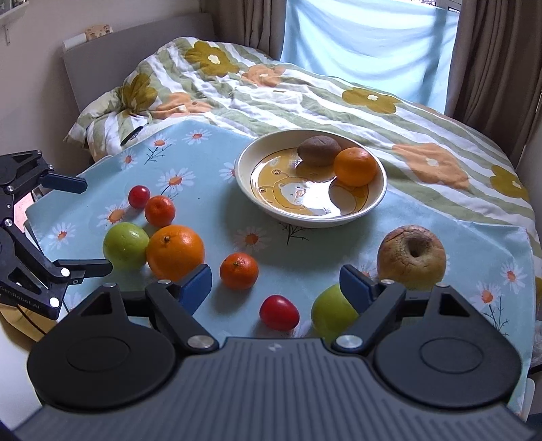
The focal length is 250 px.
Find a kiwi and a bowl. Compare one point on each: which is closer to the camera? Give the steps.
Kiwi: at (319, 146), depth ≈ 34.0 cm
Bowl: at (376, 200), depth ≈ 27.1 cm
Compare the depths: 27.1 < 34.0
Closer: bowl
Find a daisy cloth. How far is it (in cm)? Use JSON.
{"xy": [203, 159], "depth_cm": 38.5}
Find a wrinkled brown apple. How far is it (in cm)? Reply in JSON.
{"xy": [411, 257], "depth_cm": 19.7}
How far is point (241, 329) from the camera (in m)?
0.206
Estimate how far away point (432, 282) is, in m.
0.184
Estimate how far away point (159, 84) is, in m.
0.980
